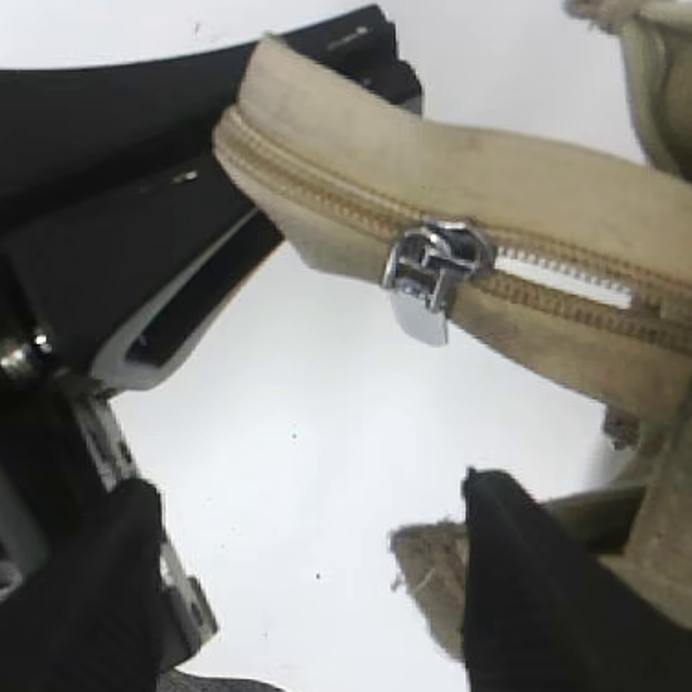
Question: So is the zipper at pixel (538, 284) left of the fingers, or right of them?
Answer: I'm going with right.

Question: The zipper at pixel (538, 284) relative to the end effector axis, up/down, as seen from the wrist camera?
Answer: Just 0.030 m up.

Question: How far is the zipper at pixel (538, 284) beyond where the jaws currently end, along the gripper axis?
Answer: Roughly 0.019 m ahead of the tips.

